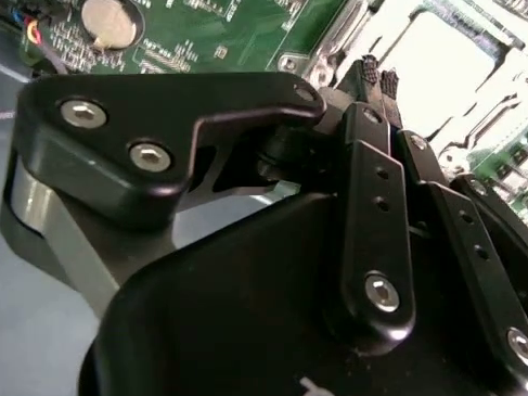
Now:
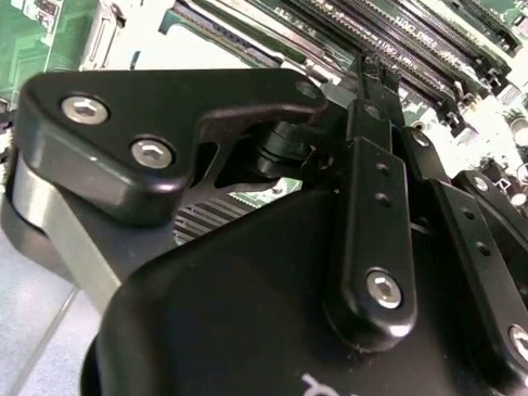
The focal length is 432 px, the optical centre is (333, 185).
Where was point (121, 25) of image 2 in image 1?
[372, 11]
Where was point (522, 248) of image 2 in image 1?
on the gripper
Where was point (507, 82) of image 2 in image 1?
out of view
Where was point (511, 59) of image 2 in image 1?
out of view
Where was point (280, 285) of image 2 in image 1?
on the gripper
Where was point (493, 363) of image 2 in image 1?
on the gripper
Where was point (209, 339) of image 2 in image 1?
on the gripper
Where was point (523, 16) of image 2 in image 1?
out of view
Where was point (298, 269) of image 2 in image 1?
on the gripper
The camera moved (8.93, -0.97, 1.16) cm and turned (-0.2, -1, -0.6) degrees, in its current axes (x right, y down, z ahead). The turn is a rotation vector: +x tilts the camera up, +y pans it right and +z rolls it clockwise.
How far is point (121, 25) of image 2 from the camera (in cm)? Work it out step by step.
Match in image 1: (372, 11)
Lens distortion: small
With the camera's turn undone = (372, 11) rotated by (0.2, 1, 0.6) degrees = (382, 9)
Shift in x = 382 − 121 = 261 px
Pixels from centre = 382 − 333 = 49 px
Depth = (focal length × move right − pixels from centre × move ahead) ÷ shift = (432 × 8.93 − 49 × 1.16) ÷ 261 = (3857.76 − 56.84) ÷ 261 = 3800.92 ÷ 261 = 14.6 cm
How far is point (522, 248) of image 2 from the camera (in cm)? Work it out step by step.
Match in image 1: it moves with the camera, so can't triangulate
Estimated depth ≈ 11.1 cm
